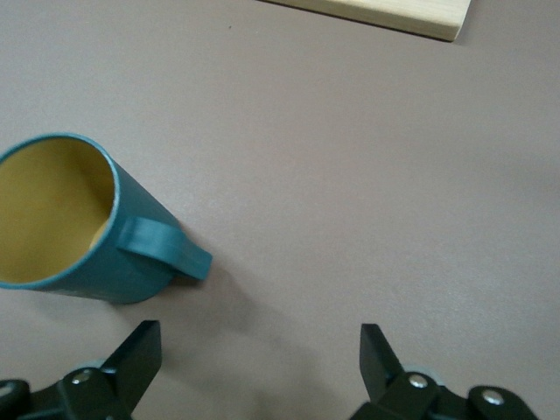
The gap between the jaw tips and the cup at pixel (80,223) is about 6.1 inches.
